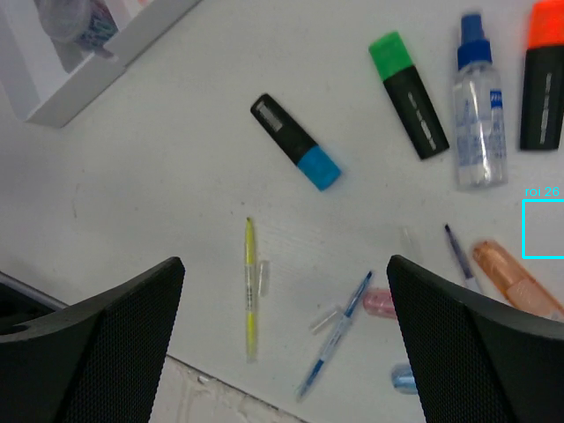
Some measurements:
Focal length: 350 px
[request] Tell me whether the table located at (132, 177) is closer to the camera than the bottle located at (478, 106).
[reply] no
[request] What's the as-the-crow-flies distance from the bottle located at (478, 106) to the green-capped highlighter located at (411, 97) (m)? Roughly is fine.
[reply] 0.05 m
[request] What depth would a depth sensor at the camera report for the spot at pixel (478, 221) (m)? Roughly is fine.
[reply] 0.27 m
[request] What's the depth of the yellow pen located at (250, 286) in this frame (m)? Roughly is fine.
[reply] 0.34 m
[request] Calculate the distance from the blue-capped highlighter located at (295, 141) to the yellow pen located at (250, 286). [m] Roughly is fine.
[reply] 0.15 m
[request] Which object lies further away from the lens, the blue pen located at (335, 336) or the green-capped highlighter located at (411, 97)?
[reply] the blue pen
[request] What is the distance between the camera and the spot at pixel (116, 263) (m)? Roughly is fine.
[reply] 0.40 m
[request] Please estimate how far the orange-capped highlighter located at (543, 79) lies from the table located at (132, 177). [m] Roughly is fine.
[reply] 0.39 m
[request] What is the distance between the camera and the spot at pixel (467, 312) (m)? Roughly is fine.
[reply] 0.09 m
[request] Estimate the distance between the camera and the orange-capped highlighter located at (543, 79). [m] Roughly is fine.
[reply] 0.24 m
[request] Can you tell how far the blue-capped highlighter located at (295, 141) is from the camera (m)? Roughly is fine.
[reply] 0.31 m
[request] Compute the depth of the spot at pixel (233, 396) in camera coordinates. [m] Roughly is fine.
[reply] 0.35 m
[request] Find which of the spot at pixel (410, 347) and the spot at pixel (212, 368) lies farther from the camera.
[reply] the spot at pixel (212, 368)
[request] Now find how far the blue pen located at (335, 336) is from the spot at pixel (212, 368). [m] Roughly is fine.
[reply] 0.14 m
